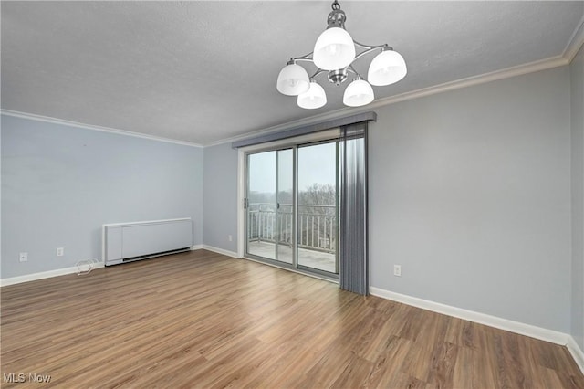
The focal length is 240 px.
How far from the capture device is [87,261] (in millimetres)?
3941

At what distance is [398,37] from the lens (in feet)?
5.75

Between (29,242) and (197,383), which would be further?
(29,242)

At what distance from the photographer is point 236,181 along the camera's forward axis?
4762 mm

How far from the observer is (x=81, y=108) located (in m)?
3.15

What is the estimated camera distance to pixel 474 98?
7.82ft

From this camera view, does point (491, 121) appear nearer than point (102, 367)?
No

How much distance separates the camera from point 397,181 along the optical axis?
282cm

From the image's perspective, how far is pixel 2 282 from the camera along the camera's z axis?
3.24 meters

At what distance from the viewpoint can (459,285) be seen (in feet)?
8.00

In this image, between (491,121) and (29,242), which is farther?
(29,242)

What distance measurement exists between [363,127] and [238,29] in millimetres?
1866

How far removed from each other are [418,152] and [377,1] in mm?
1697

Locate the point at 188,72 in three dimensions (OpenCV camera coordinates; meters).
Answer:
(-0.96, -1.13, 2.24)

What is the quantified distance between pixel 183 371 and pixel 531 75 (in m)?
3.70

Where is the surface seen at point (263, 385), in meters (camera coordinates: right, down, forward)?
(-0.19, 1.24, 1.56)

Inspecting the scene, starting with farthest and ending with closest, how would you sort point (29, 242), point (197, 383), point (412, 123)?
1. point (29, 242)
2. point (412, 123)
3. point (197, 383)

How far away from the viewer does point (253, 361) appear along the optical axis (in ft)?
5.91

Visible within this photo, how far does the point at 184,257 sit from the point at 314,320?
130 inches

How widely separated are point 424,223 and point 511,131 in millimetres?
1140

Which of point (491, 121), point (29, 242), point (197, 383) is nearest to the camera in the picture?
point (197, 383)

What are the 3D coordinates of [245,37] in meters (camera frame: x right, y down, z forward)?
(-0.33, -1.13, 1.74)

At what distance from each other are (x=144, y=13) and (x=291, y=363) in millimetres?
2562
